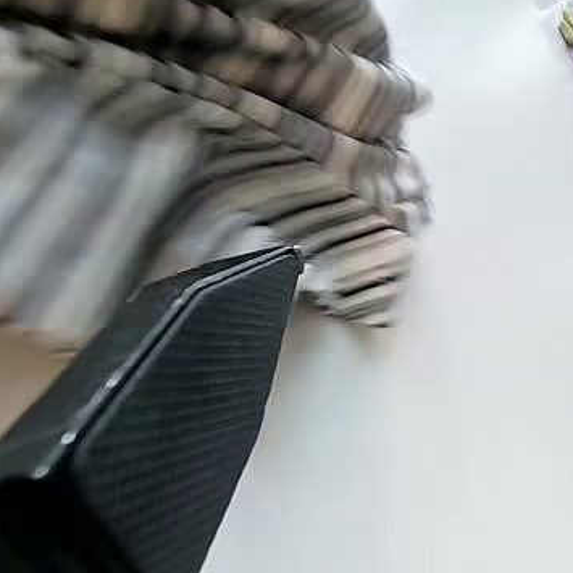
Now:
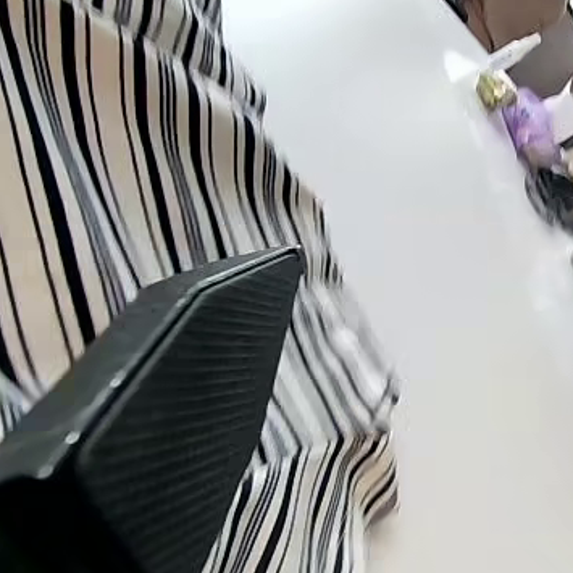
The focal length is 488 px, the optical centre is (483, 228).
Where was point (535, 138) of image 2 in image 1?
out of view
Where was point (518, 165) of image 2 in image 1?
out of view
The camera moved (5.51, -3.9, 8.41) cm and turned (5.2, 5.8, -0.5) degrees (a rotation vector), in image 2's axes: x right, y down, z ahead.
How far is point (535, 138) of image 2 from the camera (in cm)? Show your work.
Match in image 1: out of view, so can't triangulate
Estimated depth ~ 87.4 cm
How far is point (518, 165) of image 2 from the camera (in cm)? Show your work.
Match in image 1: out of view, so can't triangulate
Estimated depth ~ 82.5 cm
